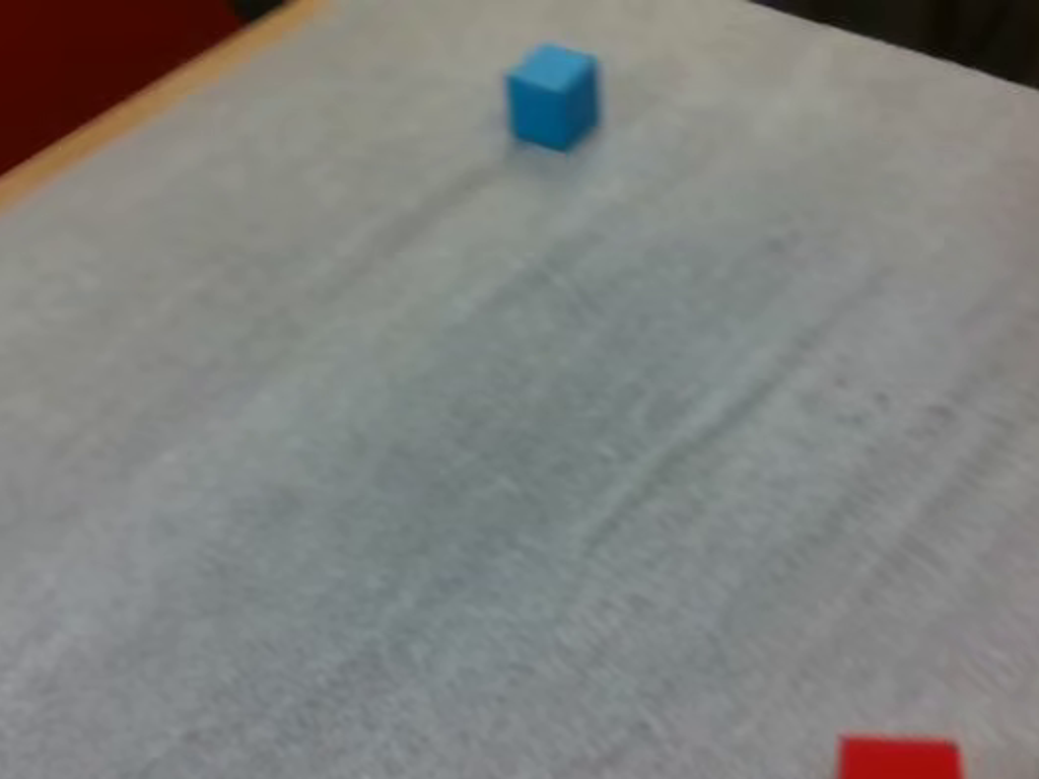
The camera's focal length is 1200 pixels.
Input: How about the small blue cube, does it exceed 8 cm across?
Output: No.
